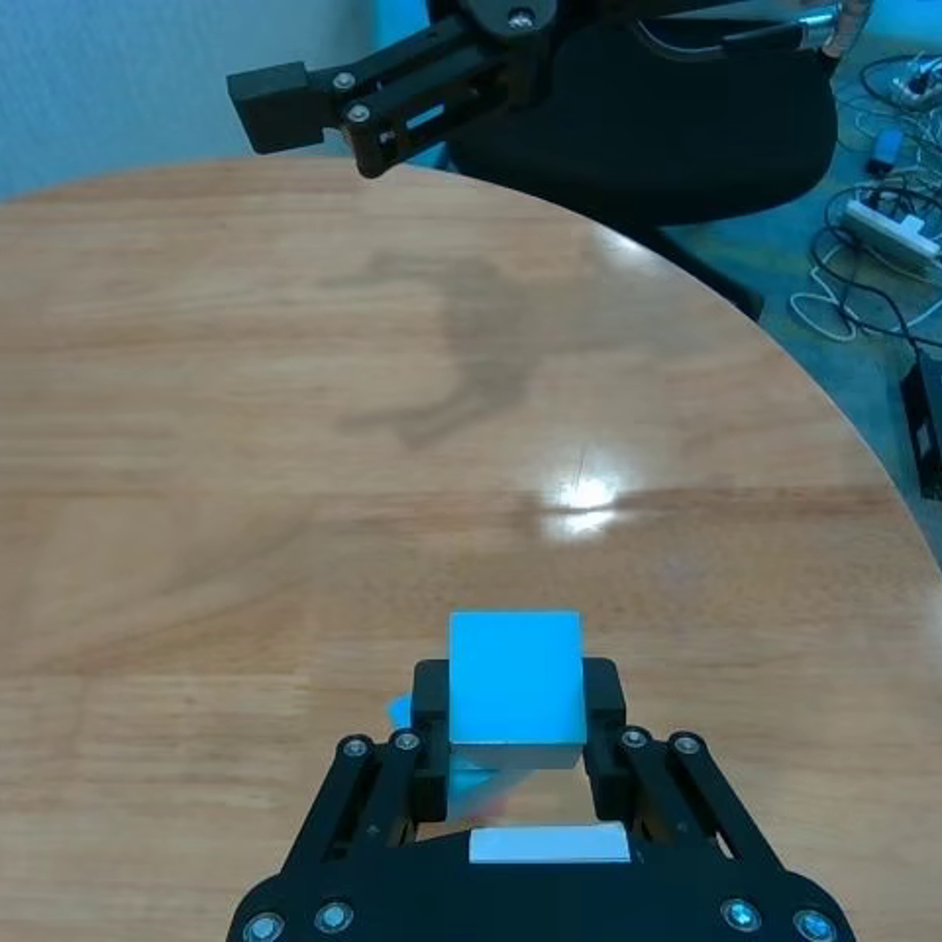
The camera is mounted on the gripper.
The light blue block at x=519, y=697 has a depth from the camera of 16.4 centimetres.
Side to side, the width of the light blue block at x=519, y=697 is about 2.8 centimetres.
